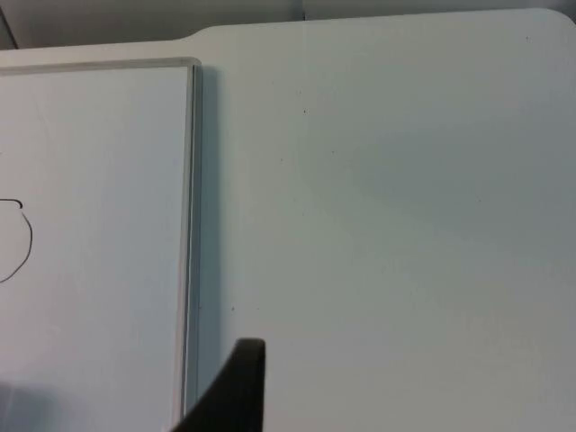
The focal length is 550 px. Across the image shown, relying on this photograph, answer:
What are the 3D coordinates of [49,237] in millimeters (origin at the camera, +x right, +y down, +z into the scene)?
(-208, 5, 483)

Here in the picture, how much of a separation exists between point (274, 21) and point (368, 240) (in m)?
0.422

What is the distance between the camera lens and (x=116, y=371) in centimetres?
40.4

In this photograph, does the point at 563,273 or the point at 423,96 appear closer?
the point at 563,273

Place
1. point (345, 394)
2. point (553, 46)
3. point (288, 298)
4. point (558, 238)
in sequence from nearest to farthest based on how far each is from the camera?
point (345, 394)
point (288, 298)
point (558, 238)
point (553, 46)

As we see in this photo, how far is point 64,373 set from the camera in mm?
402

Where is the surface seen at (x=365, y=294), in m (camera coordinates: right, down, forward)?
(0.064, 0.051, 0.447)

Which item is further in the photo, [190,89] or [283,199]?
[190,89]

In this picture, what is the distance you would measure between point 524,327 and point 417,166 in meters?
0.189

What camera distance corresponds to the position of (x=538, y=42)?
68.1 centimetres

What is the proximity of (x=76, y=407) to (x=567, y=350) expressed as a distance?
35.8cm

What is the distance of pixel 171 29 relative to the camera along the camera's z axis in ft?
2.503

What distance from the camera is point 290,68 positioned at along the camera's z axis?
654 mm

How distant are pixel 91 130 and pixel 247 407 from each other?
54.7cm

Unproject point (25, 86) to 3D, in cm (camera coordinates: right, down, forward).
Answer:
(-29.6, -16.5, 62.8)

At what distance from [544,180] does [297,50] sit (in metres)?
0.327

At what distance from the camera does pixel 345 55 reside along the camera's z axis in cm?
67.1

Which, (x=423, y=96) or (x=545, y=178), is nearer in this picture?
(x=545, y=178)

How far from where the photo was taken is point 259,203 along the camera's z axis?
1.684ft

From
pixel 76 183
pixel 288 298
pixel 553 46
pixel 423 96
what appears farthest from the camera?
pixel 553 46

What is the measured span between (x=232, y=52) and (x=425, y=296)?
1.319 ft

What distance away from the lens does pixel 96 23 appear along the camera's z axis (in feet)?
2.460

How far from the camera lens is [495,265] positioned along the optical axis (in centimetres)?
46.4
